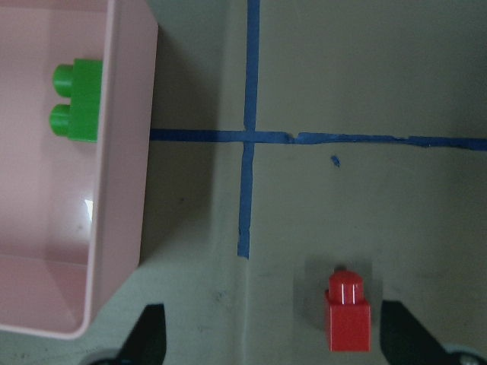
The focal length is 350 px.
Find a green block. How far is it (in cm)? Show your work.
Location: (77, 81)
Opposite edges: (72, 139), (79, 59)
Apparent size = √((79 − 72)² + (139 − 59)²) = 80 px
Real size ≈ 6.2 cm
Distance from the camera = focal length × real size ÷ apparent size = 350 × 6.2 ÷ 80 = 27.1 cm
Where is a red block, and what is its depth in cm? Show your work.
Location: (347, 309)
Opposite edges: (325, 311), (370, 311)
Apparent size = 370 − 325 = 45 px
Real size ≈ 3.4 cm
Distance from the camera = focal length × real size ÷ apparent size = 350 × 3.4 ÷ 45 = 26.4 cm
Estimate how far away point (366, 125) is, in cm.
29.0
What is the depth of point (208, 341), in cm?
31.1
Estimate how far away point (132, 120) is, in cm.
25.3
